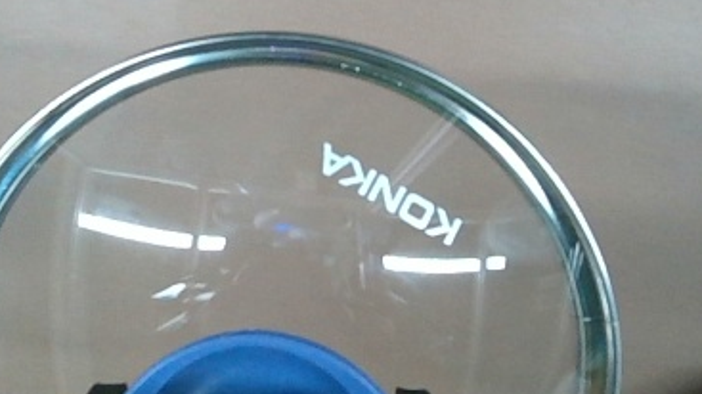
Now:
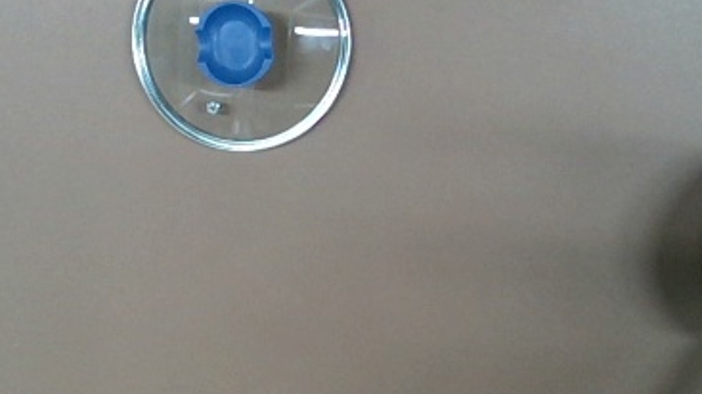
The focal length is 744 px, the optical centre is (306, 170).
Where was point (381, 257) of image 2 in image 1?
out of view
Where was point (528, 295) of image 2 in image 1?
out of view
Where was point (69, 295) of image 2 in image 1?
out of view
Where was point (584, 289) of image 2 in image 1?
out of view
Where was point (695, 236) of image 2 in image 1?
out of view
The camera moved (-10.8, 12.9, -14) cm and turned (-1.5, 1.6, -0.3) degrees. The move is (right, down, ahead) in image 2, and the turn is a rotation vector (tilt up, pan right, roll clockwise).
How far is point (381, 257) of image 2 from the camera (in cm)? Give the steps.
Match in image 1: out of view, so can't triangulate
Depth ~ 62.3 cm
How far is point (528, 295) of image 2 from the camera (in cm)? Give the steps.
Match in image 1: out of view, so can't triangulate
Depth ~ 62.6 cm
